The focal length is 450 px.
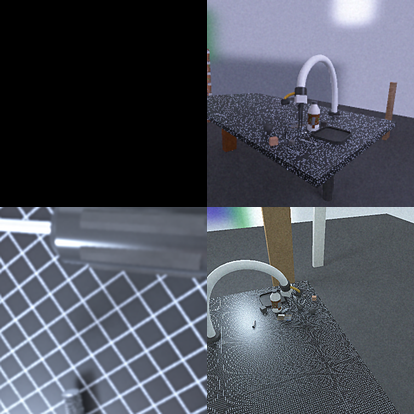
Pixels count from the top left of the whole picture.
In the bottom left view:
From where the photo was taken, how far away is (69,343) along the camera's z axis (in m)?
0.149

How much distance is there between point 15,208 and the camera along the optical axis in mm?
145

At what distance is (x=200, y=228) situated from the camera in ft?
0.363

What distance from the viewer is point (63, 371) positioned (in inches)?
5.95

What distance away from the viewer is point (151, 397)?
0.144 metres

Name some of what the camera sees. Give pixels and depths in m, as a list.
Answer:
- screwdriver (115, 231): 0.117 m

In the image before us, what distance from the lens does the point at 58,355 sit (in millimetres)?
151

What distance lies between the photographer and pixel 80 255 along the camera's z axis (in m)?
0.123

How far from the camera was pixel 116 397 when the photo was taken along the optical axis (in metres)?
0.147
